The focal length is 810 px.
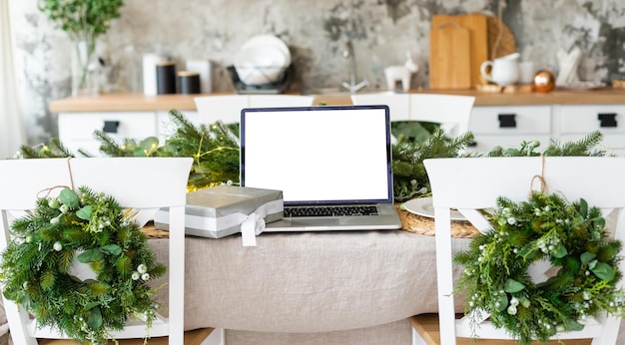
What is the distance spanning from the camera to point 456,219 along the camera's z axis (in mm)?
1693

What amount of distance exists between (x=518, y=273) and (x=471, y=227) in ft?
0.88

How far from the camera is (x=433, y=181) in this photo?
4.75 feet

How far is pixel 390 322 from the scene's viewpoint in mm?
1745

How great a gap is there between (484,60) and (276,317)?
8.92 ft

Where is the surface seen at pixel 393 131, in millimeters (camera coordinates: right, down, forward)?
(296, -151, 2953)

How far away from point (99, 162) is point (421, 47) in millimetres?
2858

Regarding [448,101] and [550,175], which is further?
[448,101]

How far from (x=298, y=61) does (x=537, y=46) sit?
3.95 feet

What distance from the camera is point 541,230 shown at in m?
1.38

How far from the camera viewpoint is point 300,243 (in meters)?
1.61

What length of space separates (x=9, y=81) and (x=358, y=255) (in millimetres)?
2800

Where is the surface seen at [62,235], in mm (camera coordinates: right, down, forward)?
(-435, 110, 1413)

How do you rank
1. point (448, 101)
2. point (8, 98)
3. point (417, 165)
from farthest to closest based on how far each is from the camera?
point (8, 98) → point (448, 101) → point (417, 165)

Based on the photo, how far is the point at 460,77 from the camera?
13.2ft

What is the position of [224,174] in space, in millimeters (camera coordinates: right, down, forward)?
(-222, 6, 2039)

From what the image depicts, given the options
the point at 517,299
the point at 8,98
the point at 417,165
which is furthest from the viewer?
the point at 8,98

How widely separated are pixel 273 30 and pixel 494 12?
111cm

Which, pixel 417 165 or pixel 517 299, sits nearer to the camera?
pixel 517 299

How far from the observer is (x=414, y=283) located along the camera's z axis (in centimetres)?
161

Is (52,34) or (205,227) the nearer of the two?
(205,227)

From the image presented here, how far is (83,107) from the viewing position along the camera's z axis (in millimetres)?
3617

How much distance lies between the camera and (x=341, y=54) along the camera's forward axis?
4.12 meters
